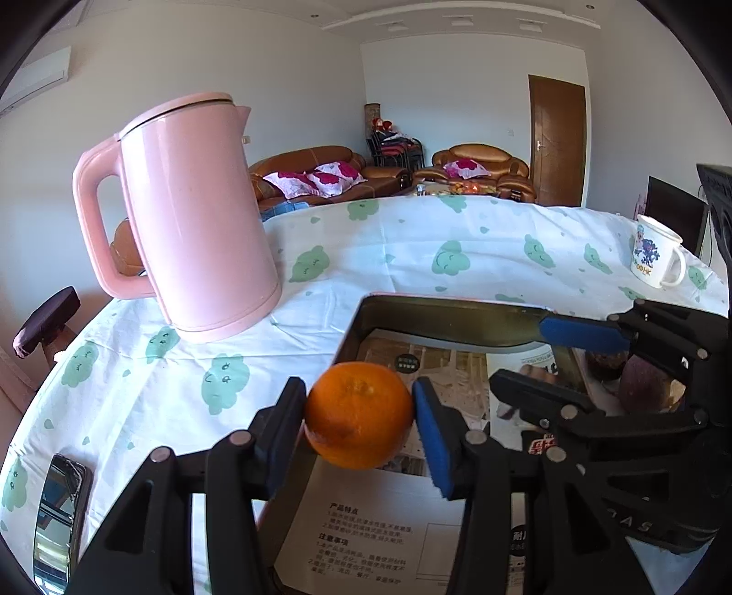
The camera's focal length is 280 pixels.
Estimate the true distance between the surface at (x=517, y=280) and the surface at (x=346, y=383).
Answer: 273 millimetres
I'm trying to figure out if the surface at (x=476, y=149) or the surface at (x=346, y=383) is closer to the camera. Which?
Answer: The surface at (x=346, y=383) is the nearer one.
The surface at (x=582, y=361) and the surface at (x=561, y=158): distance?
Answer: Around 4382 millimetres.
Tell me the depth offset from the surface at (x=314, y=547) to the surface at (x=561, y=158).
Answer: The surface at (x=561, y=158) is farther by 2655 millimetres.
closer to camera: the surface at (x=505, y=186) or the surface at (x=517, y=280)?
Answer: It looks like the surface at (x=517, y=280) is nearer.
Estimate the distance from the camera to the surface at (x=582, y=361).
Answer: It's 179 millimetres away.
